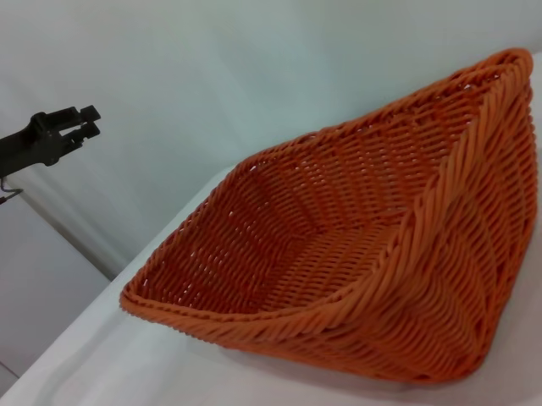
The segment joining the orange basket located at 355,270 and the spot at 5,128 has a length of 1428 millimetres.
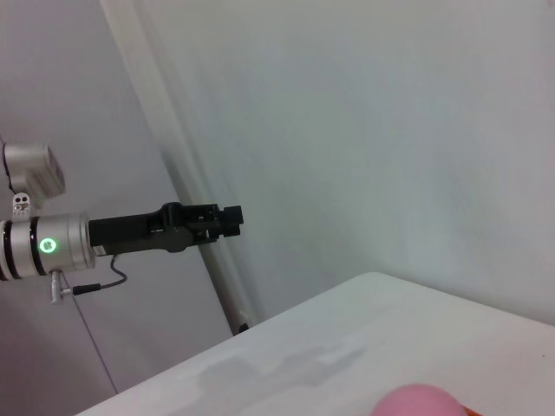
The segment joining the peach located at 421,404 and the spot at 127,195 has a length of 1374 millimetres.
